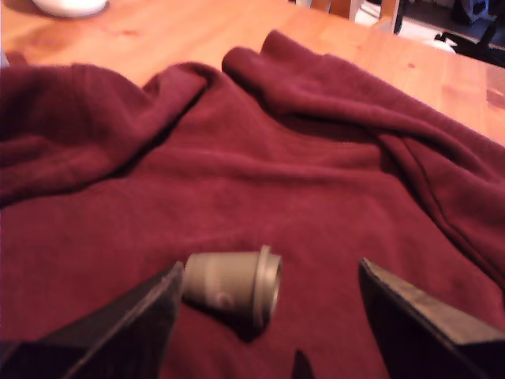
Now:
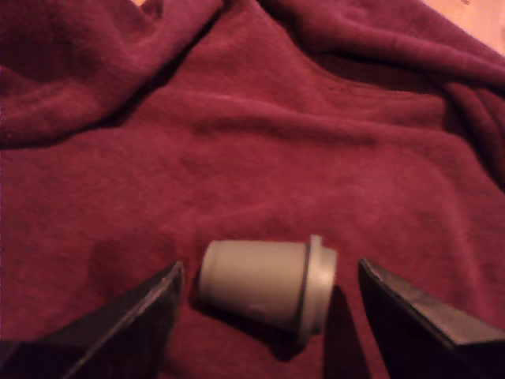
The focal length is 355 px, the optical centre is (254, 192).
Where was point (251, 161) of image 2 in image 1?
[225, 199]
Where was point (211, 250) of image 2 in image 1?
[190, 260]
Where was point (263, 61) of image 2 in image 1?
[236, 124]
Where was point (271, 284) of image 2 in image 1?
[232, 281]
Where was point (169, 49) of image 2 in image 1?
[163, 119]
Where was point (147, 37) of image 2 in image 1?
[147, 111]
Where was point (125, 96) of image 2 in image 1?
[130, 155]
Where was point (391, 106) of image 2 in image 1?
[338, 154]
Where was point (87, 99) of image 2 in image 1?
[102, 158]
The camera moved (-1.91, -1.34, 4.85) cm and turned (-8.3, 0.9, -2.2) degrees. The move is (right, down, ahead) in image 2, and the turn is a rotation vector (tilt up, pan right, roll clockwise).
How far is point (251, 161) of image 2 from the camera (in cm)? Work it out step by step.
In image 1: (225, 199)
Lens distortion: small
With the camera's turn undone = (225, 199) rotated by (8.3, -0.9, 2.2) degrees = (220, 146)
Disparity in x = 220 - 251 = -31 px
Pixels from centre = 220 - 254 = -34 px
Depth = (focal length × move right - pixels from centre × move ahead) / disparity = (355 × (-1.91) - (-34) × 4.85) / (-31) = (-678.05 - (-164.9)) / (-31) = -513.15 / (-31) = 16.6 cm
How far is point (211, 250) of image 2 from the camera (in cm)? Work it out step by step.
In image 1: (190, 260)
Lens distortion: small
With the camera's turn undone = (190, 260) rotated by (8.3, -0.9, 2.2) degrees = (184, 205)
Disparity in y = 205 - 250 = -45 px
Pixels from centre = 205 - 192 = 13 px
Depth = (focal length × move down - pixels from centre × move ahead) / disparity = (355 × (-1.34) - 13 × 4.85) / (-45) = (-475.7 - 63.05) / (-45) = -538.75 / (-45) = 12.0 cm
